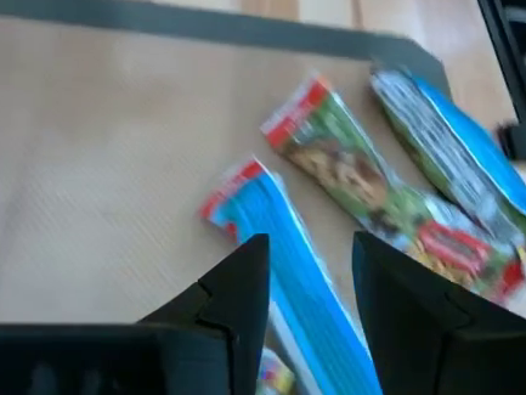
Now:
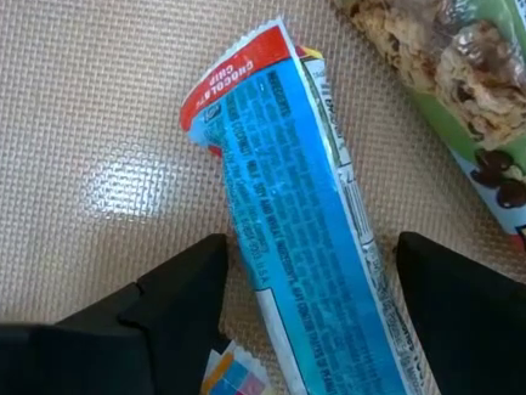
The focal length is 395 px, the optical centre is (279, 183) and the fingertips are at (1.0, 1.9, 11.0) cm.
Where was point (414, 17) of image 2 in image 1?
[322, 151]
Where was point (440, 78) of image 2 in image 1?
[340, 177]
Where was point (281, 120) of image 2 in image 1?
[266, 202]
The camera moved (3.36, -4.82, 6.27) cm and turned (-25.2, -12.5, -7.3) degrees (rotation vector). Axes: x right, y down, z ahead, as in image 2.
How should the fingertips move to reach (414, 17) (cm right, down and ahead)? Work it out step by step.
Match in image 1: (322, 151)
Lens distortion: small
With the camera's turn undone = (322, 151) rotated by (25.2, 12.5, 7.3) degrees = (445, -38)
Shift in y = -38 − 17 = -55 px
Pixels from centre = -38 − 183 = -221 px
Depth = (focal length × move down − pixels from centre × move ahead) / shift = (395 × (-4.82) − (-221) × 6.27) / (-55) = (-1903.9 − (-1385.67)) / (-55) = -518.23 / (-55) = 9.4 cm
Right of the camera = (x − centre x) × depth / focal length = (414 − 279) × 9.4 / 395 = 3.2 cm
Down from the camera = (y − centre y) × depth / focal length = (17 − 183) × 9.4 / 395 = -4.0 cm
Offset = (right, down, depth) − fingertips = (3.2, -4.0, 9.4) − (1.0, 1.9, 11.0) = (2.2, -5.9, -1.6) cm
Between the fingers? no
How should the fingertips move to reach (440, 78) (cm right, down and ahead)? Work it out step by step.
Match in image 1: (340, 177)
Lens distortion: small
With the camera's turn undone = (340, 177) rotated by (25.2, 12.5, 7.3) degrees = (459, -1)
Shift in y = -1 − 78 = -79 px
Pixels from centre = -1 − 183 = -184 px
Depth = (focal length × move down − pixels from centre × move ahead) / shift = (395 × (-4.82) − (-184) × 6.27) / (-79) = (-1903.9 − (-1153.68)) / (-79) = -750.22 / (-79) = 9.5 cm
Right of the camera = (x − centre x) × depth / focal length = (440 − 279) × 9.5 / 395 = 3.9 cm
Down from the camera = (y − centre y) × depth / focal length = (78 − 183) × 9.5 / 395 = -2.5 cm
Offset = (right, down, depth) − fingertips = (3.9, -2.5, 9.5) − (1.0, 1.9, 11.0) = (2.9, -4.4, -1.5) cm
Between the fingers? no
